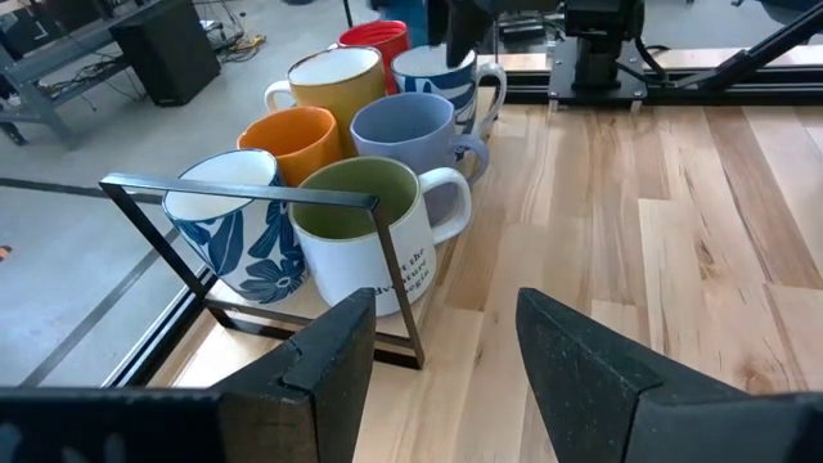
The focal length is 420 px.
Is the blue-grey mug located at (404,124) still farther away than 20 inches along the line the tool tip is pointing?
No.
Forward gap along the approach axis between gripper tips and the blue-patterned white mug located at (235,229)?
I'd say 16.8 centimeters.
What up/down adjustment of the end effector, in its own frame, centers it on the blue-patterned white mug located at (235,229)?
You'd move 3.7 centimeters down.
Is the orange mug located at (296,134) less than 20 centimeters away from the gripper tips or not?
No.
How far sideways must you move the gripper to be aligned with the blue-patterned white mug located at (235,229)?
Should be 13.1 centimeters left.
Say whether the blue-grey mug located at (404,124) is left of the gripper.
Yes.
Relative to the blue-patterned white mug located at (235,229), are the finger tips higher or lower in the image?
In the image, the finger tips appear lower than the blue-patterned white mug located at (235,229).
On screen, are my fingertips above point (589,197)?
No.
